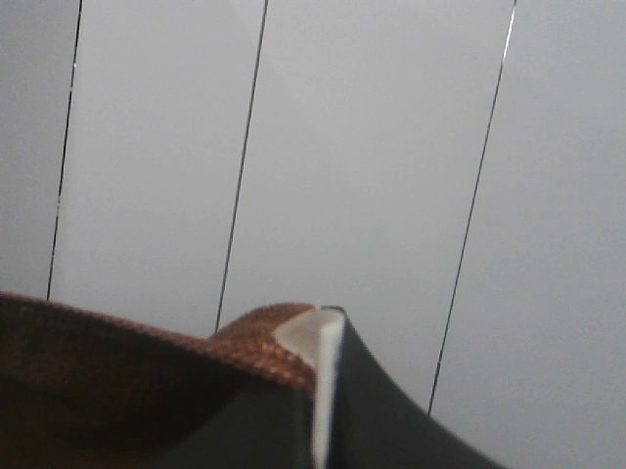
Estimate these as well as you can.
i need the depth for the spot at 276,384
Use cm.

8.2 cm.

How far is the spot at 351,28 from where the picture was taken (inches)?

31.4 in.

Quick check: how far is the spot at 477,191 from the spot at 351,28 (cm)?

33.0 cm.

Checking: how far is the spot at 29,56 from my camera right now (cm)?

87.7 cm.

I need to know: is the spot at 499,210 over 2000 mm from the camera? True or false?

False.

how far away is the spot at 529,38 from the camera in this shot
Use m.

0.738 m.

